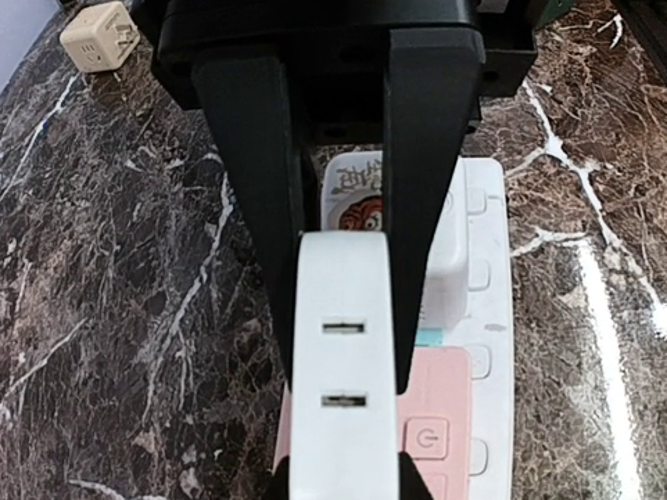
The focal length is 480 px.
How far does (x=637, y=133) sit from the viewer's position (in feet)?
0.885

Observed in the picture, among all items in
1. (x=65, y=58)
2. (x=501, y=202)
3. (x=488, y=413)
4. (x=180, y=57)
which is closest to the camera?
(x=180, y=57)

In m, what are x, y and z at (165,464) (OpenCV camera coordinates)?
(-0.090, 0.117, 0.229)

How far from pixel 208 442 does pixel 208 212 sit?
0.148 metres

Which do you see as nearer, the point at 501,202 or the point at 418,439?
the point at 418,439

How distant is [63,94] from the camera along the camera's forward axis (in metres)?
0.436

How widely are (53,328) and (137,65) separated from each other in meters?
0.277

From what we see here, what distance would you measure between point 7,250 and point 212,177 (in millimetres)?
197

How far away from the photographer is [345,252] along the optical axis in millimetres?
87

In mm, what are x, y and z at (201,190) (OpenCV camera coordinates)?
(-91, -41, 319)

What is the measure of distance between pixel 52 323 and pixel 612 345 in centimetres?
34.6

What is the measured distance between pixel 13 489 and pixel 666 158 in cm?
47.6

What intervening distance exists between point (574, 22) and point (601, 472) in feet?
1.125

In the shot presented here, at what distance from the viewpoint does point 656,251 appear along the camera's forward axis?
0.230 m

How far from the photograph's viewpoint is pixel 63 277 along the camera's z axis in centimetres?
30.8

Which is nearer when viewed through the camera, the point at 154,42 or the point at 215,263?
the point at 154,42

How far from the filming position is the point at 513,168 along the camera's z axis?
277 millimetres

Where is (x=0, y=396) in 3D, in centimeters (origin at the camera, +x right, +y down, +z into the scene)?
(-23.2, 10.6, 26.7)

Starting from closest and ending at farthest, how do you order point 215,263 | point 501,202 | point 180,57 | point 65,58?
point 180,57, point 501,202, point 215,263, point 65,58

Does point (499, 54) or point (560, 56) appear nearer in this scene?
point (499, 54)

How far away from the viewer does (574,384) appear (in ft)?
0.683

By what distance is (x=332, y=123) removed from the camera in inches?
5.30

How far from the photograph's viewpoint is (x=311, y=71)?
105 mm
